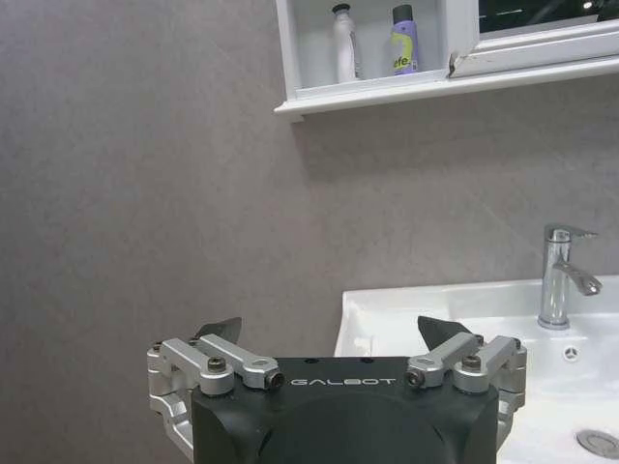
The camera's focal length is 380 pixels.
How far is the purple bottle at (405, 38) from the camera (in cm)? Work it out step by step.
Physical size ≈ 4.4 cm
Opposite edges: (391, 40), (417, 38)
Apparent size = √((417 - 391)² + (40 - 38)²) = 26 px
Depth = focal length · physical size / apparent size = 380 · 4.4 / 26 = 64.3 cm
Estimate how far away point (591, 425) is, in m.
0.61
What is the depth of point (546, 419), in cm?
62.2
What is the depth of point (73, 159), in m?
0.86
